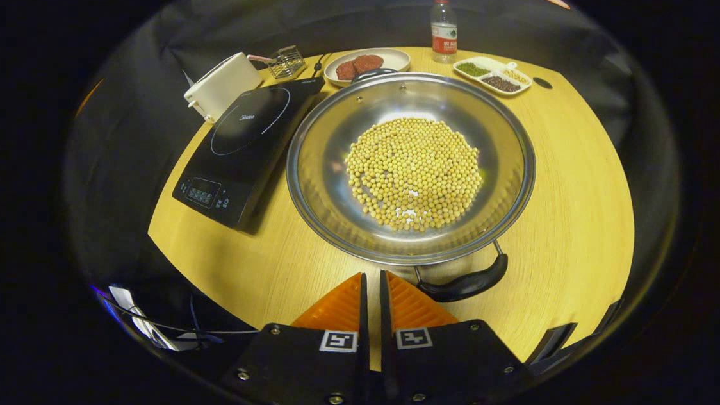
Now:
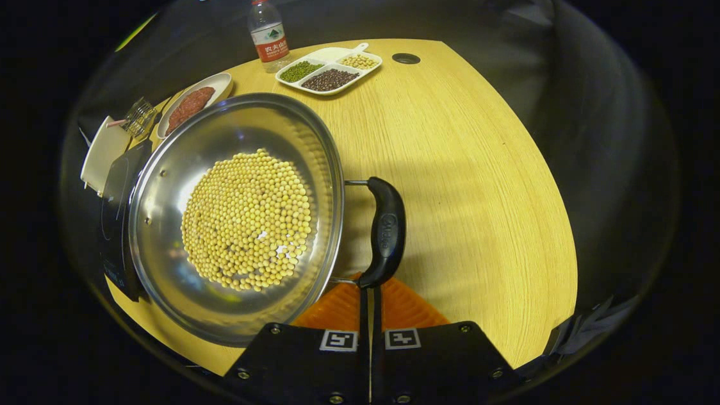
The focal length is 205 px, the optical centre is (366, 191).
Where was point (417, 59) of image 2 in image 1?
[550, 85]
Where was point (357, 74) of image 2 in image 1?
[519, 86]
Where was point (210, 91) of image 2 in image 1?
[380, 59]
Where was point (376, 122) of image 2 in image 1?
[539, 123]
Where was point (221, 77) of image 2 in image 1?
[391, 52]
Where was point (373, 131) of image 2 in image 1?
[538, 129]
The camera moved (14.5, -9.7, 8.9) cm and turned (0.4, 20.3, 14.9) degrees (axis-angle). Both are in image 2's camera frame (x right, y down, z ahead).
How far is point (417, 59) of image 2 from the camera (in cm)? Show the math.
In image 1: (550, 85)
Lens distortion: too large to triangulate
Depth by eye: about 31.4 cm
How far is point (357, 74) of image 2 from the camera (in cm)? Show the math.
In image 1: (519, 86)
Lens distortion: too large to triangulate
Depth by eye: about 27.2 cm
